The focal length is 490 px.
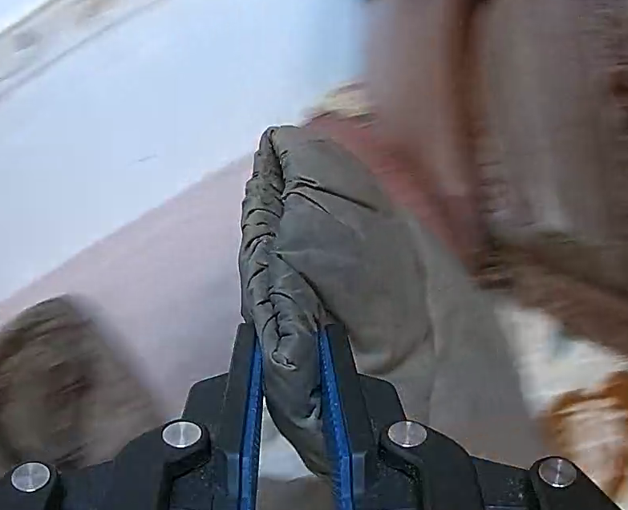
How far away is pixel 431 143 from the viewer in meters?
0.638

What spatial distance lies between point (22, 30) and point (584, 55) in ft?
2.708

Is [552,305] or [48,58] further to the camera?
[48,58]

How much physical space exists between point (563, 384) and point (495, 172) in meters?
0.257

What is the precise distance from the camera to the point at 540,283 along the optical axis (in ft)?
1.701

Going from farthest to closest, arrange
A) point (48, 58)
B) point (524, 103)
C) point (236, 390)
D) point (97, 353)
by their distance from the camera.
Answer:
point (48, 58) → point (97, 353) → point (524, 103) → point (236, 390)

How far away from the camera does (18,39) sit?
67.1cm

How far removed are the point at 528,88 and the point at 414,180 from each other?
0.865ft

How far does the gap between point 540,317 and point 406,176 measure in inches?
11.59

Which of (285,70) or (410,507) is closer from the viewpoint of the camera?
(410,507)

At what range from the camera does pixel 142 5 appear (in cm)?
71.8

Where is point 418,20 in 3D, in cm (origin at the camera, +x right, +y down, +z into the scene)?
(14.7, -31.7, 61.1)

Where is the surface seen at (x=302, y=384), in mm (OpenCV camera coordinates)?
(-2, 28, 103)

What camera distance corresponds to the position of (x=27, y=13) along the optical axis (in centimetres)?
65.8

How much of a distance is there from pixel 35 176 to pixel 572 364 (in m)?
0.842

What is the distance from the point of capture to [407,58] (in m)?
0.647

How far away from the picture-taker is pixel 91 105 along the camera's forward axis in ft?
2.456

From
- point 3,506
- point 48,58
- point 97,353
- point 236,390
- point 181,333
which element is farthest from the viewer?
point 48,58

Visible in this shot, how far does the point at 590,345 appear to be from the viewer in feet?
1.424

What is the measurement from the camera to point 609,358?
1.342 ft

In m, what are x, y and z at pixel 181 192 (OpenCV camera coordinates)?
(-0.233, -0.109, 0.844)

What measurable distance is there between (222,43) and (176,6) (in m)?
0.105

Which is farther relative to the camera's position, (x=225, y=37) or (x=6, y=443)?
(x=225, y=37)
